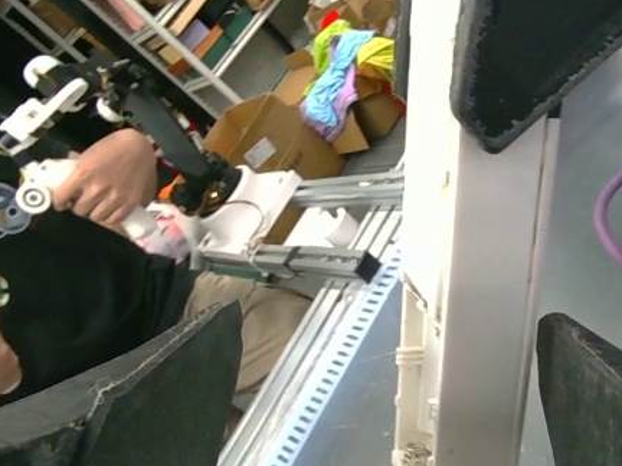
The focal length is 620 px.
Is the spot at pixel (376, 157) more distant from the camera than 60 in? Yes
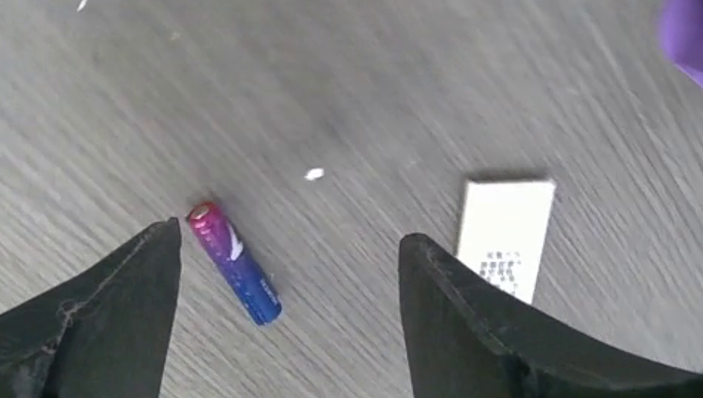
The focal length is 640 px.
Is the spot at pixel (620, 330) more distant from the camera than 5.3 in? Yes
